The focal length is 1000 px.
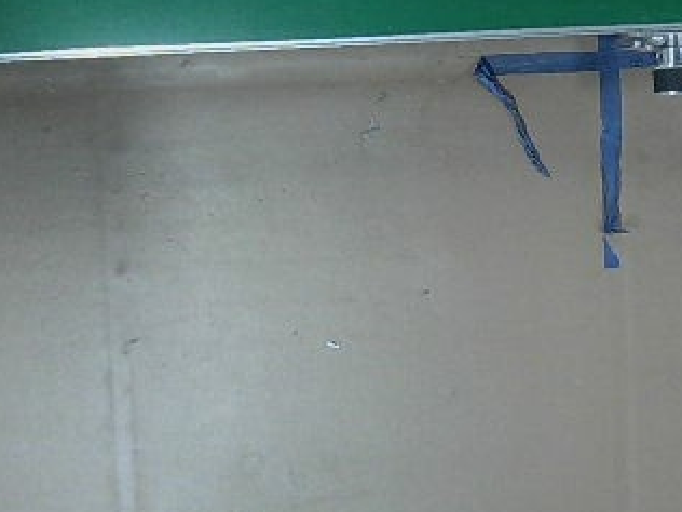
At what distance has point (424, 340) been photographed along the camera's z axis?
1.632 ft

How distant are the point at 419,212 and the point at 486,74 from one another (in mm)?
75

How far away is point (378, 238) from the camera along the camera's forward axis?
495 mm

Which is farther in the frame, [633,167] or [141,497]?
[141,497]

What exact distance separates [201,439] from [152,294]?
7.6 cm

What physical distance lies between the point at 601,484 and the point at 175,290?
0.231 meters

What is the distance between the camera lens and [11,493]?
1.766ft

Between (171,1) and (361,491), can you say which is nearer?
(171,1)

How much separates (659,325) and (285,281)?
7.26 inches

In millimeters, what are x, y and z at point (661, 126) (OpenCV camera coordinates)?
(154, -62, 467)

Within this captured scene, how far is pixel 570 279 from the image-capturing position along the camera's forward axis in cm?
48.3

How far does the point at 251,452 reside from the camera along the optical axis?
1.697 ft

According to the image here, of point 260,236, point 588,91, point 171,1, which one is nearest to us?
point 171,1

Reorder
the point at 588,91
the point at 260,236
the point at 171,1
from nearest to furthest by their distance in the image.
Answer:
1. the point at 171,1
2. the point at 588,91
3. the point at 260,236

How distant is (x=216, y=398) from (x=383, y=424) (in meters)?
0.083

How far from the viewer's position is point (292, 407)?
0.511 meters

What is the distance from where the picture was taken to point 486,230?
1.597 feet

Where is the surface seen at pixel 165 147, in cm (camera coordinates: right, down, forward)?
(-8.6, -5.3, 50.7)

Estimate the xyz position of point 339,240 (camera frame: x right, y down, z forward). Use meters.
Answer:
(0.000, -0.008, 0.499)

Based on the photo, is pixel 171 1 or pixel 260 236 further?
pixel 260 236

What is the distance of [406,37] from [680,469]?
0.822ft

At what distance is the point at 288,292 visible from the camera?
0.506 metres

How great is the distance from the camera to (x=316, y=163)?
0.496 metres
